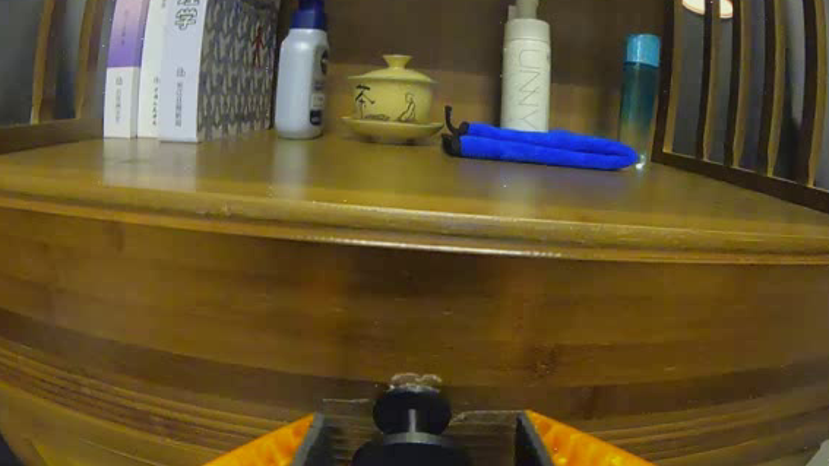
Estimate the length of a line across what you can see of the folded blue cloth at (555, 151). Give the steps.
Physical span ≈ 14.1 cm
Endpoints: (449, 130), (630, 166)
Apparent span = sqrt((630 - 449)^2 + (166 - 130)^2) = 185 px
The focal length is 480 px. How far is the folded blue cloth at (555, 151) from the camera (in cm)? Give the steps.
Distance = focal length * physical span / apparent span = 480 * 14.1 / 185 = 36.6 cm
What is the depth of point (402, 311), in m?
0.151
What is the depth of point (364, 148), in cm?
34.3
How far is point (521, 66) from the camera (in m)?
0.393
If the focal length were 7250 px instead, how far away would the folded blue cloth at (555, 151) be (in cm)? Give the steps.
Distance = focal length * physical span / apparent span = 7250 * 14.1 / 185 = 552.6 cm
